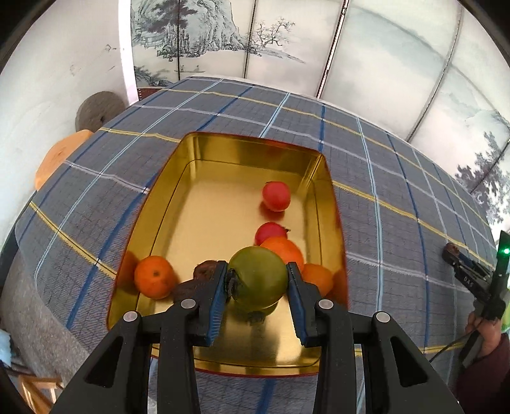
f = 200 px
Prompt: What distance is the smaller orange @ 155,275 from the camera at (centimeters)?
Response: 14 cm

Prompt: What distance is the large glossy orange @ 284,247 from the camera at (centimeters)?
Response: 15 cm

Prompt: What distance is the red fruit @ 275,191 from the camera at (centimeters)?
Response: 21 cm

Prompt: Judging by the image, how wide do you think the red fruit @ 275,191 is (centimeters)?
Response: 3 cm

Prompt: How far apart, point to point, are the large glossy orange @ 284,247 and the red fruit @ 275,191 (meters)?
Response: 0.08 m

